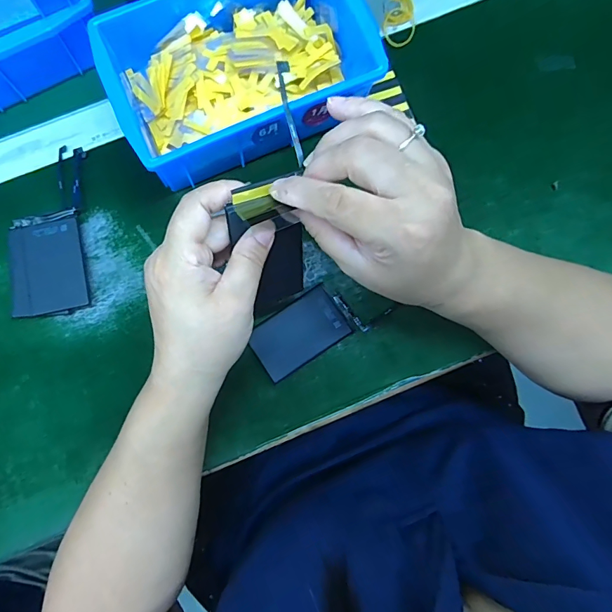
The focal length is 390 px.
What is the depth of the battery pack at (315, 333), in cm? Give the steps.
Opposite edges: (259, 360), (349, 306)
Actual span: about 8.6 cm
Span in the image = sqrt((349 - 259)^2 + (360 - 306)^2) = 105 px
Depth = focal length * actual span / span in the image = 390 * 8.6 / 105 = 31.9 cm
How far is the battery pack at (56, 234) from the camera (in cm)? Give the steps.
Opposite edges: (73, 150), (78, 309)
Actual span: about 13.6 cm
Span in the image = sqrt((78 - 73)^2 + (309 - 150)^2) = 159 px
Depth = focal length * actual span / span in the image = 390 * 13.6 / 159 = 33.4 cm
